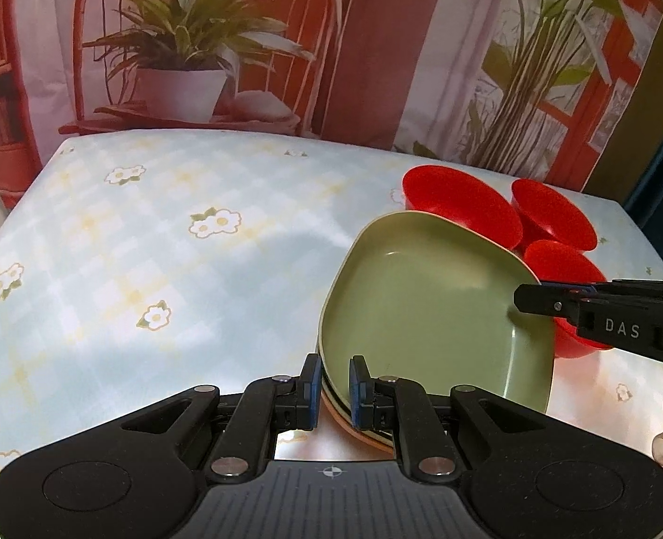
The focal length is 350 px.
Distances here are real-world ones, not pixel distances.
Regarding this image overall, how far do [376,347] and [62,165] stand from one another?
0.42 metres

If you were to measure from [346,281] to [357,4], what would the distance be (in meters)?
0.39

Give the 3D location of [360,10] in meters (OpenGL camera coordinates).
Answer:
(0.037, 0.342, -0.372)

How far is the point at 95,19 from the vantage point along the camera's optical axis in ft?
1.09

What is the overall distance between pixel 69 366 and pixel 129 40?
461mm

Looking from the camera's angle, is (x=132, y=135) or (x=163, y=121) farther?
(x=163, y=121)

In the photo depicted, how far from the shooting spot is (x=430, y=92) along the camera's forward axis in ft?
1.52

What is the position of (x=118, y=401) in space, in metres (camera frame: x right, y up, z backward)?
(-0.132, -0.081, -0.179)

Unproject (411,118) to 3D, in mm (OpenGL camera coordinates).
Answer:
(124, 233, -499)

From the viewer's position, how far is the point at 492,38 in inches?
15.22

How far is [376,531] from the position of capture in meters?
0.04

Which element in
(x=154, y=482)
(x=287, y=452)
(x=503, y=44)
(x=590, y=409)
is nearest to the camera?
(x=154, y=482)

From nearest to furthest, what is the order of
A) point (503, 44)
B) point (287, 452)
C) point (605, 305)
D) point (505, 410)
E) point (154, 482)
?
point (154, 482), point (505, 410), point (605, 305), point (287, 452), point (503, 44)

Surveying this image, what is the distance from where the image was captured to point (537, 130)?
48.1cm

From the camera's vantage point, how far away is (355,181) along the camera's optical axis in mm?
380

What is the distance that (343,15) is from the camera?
1.243 ft

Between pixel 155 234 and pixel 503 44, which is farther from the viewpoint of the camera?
pixel 503 44

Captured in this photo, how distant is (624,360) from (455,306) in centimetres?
24.1

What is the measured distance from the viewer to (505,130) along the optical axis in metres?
0.49

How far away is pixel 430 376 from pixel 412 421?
0.13 m

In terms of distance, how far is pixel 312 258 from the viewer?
0.948ft

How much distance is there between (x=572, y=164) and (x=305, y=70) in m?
0.49
